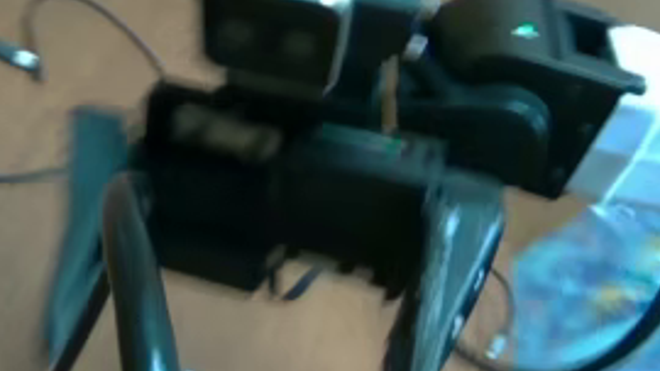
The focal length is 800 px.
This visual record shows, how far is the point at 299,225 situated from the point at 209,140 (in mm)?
41

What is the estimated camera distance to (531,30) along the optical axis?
0.313 m

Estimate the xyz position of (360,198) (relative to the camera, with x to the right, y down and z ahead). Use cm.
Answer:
(0.8, 0.4, 25.4)

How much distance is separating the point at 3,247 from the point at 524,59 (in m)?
0.415

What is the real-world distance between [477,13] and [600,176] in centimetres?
7.6

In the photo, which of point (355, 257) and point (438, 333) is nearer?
point (438, 333)

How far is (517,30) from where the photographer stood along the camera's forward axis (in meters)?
0.310

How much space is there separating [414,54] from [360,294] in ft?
1.717

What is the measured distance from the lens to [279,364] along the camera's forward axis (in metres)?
0.675

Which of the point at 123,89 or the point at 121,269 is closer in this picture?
the point at 121,269

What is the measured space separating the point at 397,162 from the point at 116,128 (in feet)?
0.291

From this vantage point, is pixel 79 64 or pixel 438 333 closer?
pixel 438 333

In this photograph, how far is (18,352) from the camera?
517mm

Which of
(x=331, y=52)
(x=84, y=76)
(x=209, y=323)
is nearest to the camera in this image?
(x=331, y=52)

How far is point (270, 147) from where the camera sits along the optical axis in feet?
0.842

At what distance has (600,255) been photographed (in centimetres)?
108.2

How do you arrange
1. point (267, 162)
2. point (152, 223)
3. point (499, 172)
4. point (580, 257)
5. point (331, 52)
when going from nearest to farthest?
point (331, 52), point (267, 162), point (152, 223), point (499, 172), point (580, 257)

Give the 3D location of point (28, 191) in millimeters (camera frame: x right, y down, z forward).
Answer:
(-241, 6, 607)

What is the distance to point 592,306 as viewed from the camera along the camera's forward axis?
1119mm

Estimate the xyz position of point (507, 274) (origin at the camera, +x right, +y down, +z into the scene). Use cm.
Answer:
(20.9, 10.8, 103.9)

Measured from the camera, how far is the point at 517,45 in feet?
0.978

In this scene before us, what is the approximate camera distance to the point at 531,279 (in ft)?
3.649

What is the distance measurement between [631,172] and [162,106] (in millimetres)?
177
